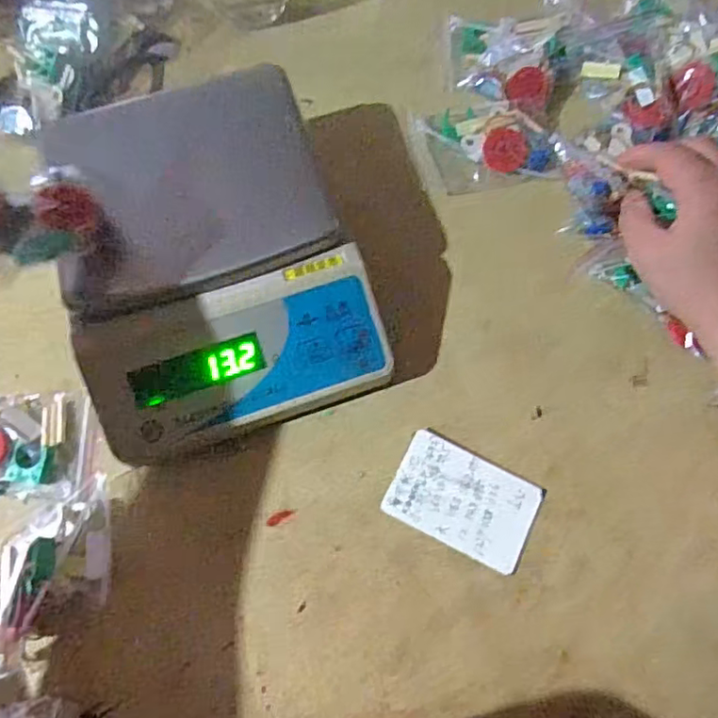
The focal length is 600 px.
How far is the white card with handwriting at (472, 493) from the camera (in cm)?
38.4
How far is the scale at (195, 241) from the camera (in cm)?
39.9
